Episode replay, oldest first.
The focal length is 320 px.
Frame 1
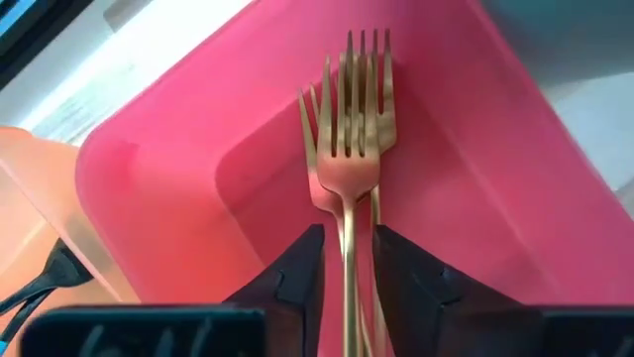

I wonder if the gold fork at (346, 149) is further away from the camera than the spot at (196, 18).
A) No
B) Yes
A
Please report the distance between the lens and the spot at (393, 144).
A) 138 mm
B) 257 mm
A
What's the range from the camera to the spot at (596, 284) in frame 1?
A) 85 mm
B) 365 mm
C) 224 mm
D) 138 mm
D
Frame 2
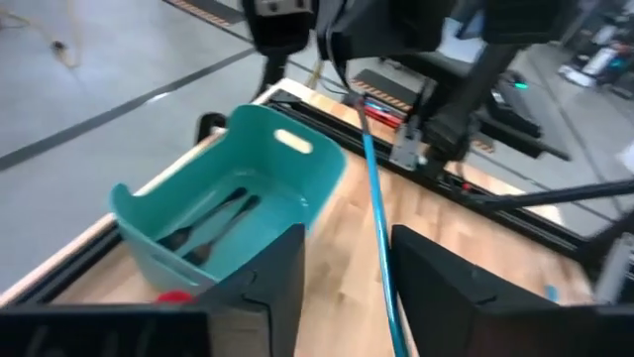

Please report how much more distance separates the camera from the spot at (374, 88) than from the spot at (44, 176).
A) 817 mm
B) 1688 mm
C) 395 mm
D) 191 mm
B
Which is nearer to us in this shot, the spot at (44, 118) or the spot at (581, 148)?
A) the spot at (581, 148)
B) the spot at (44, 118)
B
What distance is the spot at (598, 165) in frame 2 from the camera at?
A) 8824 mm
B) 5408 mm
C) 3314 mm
C
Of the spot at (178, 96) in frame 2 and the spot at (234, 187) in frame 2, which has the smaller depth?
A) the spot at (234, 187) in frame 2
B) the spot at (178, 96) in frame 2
A
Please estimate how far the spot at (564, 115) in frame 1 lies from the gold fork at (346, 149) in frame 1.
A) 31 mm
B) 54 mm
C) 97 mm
C
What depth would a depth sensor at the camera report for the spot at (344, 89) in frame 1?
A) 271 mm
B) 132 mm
B
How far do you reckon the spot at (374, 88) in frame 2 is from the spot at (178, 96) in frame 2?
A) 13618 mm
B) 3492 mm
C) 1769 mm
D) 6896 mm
C
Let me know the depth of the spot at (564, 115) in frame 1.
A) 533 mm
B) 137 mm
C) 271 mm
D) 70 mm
B
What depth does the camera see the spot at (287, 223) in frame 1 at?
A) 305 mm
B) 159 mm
B
